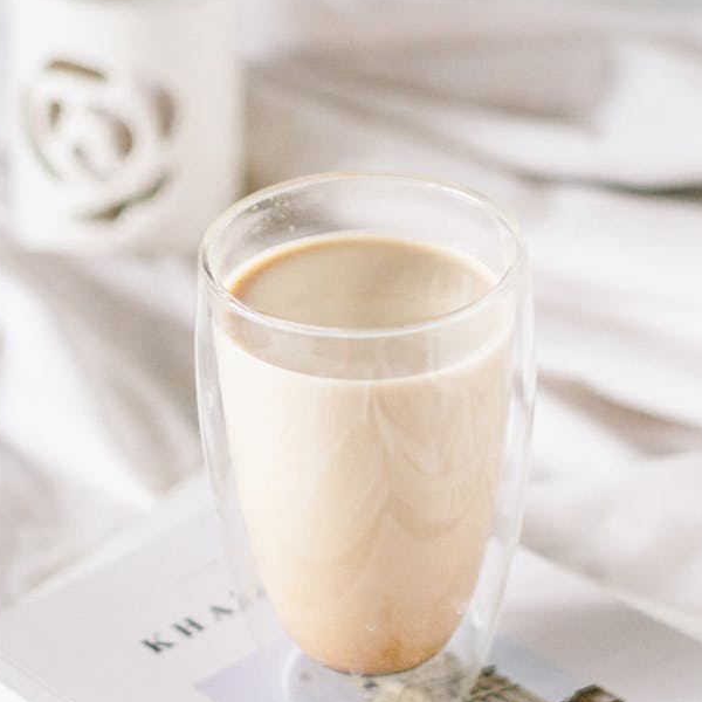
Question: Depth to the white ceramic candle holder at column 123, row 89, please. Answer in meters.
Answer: 0.875 meters

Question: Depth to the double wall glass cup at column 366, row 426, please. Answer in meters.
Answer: 0.658 meters

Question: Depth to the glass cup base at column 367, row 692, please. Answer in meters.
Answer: 0.710 meters

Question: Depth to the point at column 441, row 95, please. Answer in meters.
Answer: 0.953 meters

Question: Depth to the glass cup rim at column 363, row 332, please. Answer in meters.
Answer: 0.643 meters

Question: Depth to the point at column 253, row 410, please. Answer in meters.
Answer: 0.675 meters

